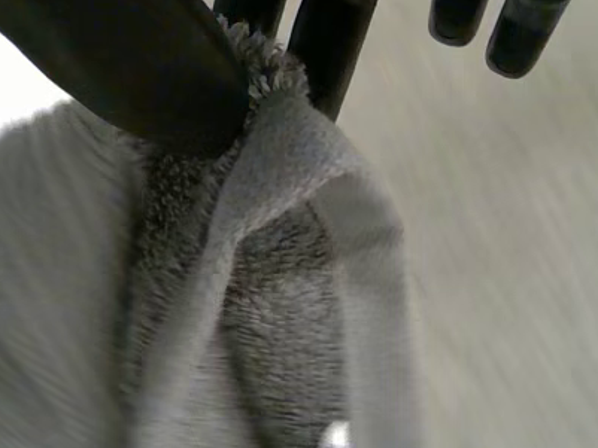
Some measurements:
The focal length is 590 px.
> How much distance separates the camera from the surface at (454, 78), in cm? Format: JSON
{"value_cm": 67.8}
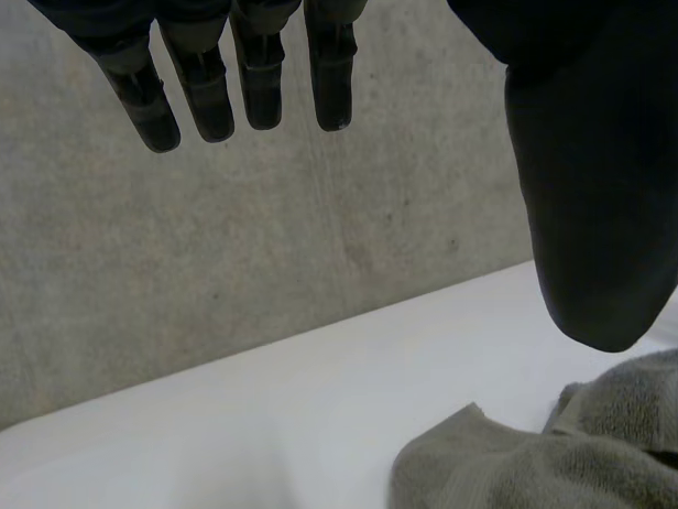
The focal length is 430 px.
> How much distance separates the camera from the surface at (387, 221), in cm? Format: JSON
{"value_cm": 74.6}
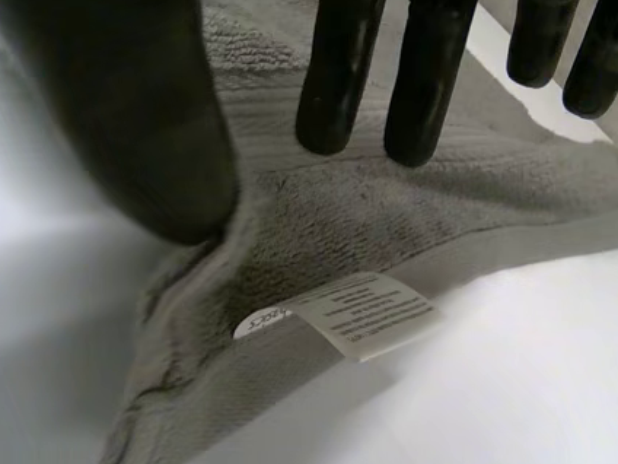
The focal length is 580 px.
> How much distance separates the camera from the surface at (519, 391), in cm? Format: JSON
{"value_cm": 25.1}
